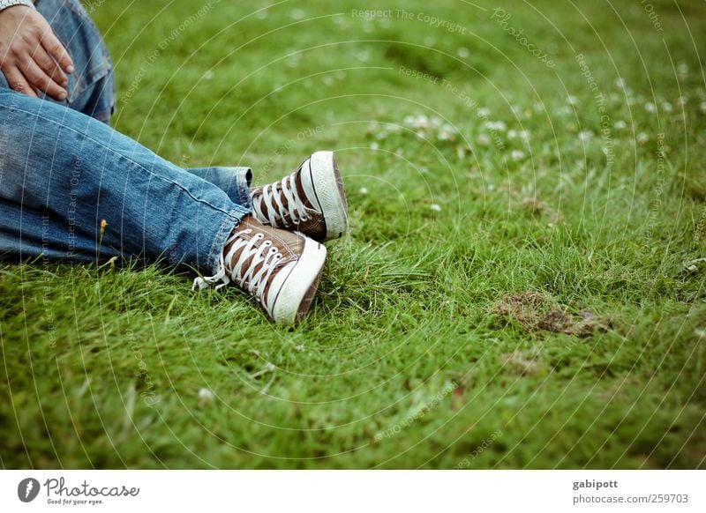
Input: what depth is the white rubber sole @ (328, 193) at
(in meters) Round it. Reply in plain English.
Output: Measured from the camera, the white rubber sole @ (328, 193) is 1.5 meters away.
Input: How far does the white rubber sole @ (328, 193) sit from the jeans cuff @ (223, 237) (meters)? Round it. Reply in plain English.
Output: A straight line from the jeans cuff @ (223, 237) to the white rubber sole @ (328, 193) would be 0.3 meters long.
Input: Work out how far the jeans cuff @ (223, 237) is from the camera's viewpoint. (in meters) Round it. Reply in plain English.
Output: The camera sees the jeans cuff @ (223, 237) at a depth of 1.5 meters.
